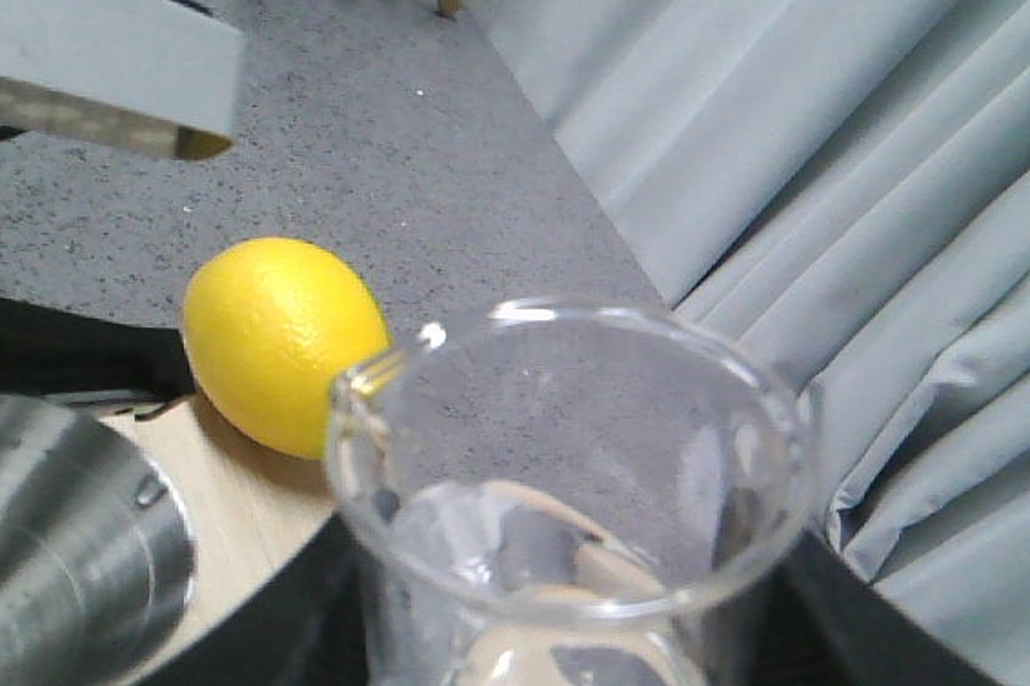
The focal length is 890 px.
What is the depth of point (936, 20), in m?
0.573
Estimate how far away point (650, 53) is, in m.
0.708
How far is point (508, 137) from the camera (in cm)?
68.7
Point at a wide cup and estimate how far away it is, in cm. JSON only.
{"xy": [574, 484], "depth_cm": 12.9}
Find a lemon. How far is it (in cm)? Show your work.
Position in the image: (279, 313)
Edge pixels: (226, 416), (326, 251)
Apparent size = sqrt((326 - 226)^2 + (416 - 251)^2) = 193 px
Real size ≈ 6.7 cm
Depth = focal length * real size / apparent size = 890 * 6.7 / 193 = 30.9 cm
